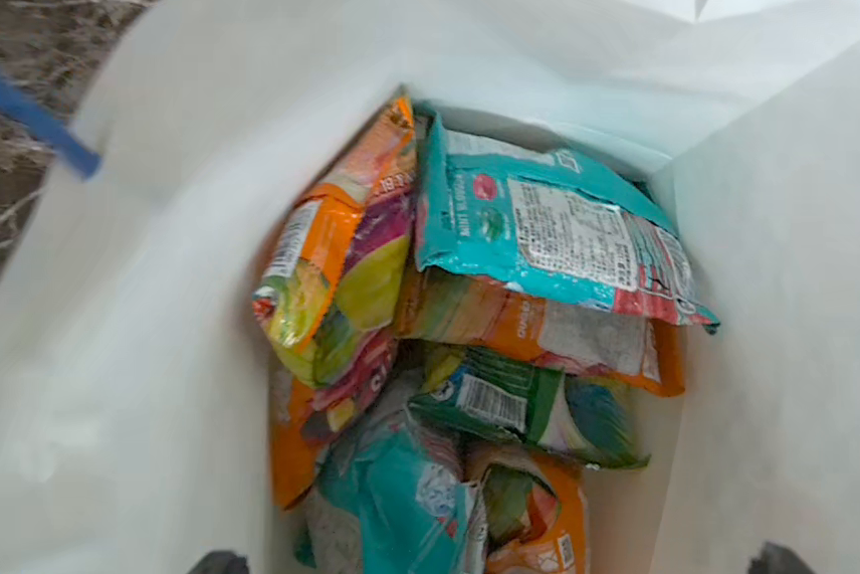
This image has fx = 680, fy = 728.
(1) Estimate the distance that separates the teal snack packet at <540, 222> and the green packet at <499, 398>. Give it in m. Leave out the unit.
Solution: 0.091
